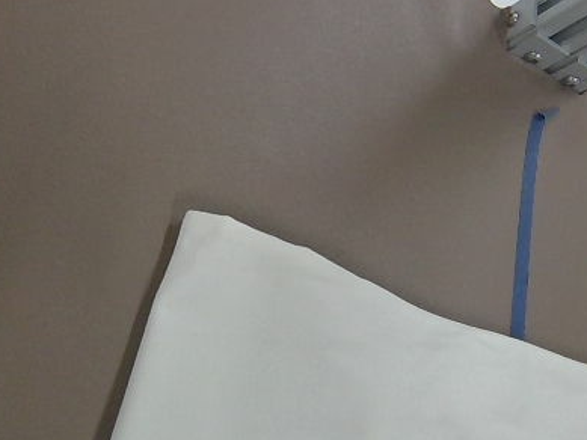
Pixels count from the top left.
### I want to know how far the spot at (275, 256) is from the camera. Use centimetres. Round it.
30 cm

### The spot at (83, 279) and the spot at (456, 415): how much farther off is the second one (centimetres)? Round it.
7 cm

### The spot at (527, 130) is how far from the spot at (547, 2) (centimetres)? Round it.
7 cm

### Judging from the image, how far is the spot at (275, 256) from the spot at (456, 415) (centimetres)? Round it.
12 cm

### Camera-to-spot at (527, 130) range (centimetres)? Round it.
41 cm

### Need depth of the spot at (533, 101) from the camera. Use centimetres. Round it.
42 cm

